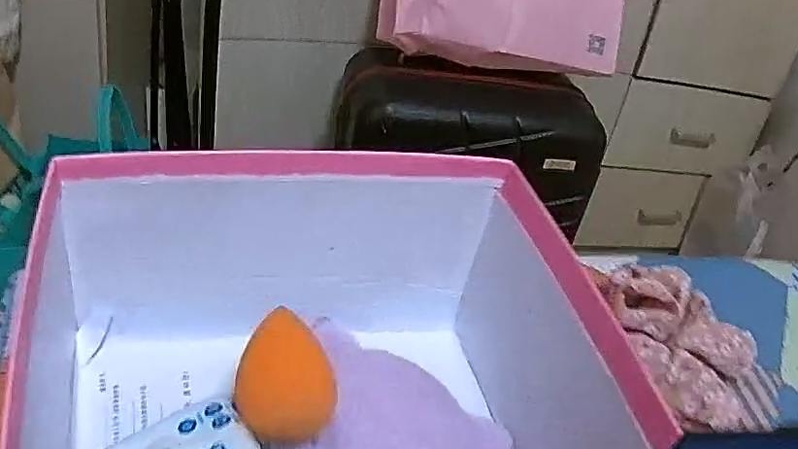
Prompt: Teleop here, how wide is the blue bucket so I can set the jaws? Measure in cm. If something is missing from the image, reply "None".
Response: None

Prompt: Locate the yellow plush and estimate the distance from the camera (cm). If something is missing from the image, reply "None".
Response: None

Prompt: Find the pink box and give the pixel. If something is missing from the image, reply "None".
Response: x=260, y=160

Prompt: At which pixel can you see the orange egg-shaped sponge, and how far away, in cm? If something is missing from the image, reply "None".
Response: x=284, y=384, 27.7 cm

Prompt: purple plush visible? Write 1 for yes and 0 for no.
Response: 1

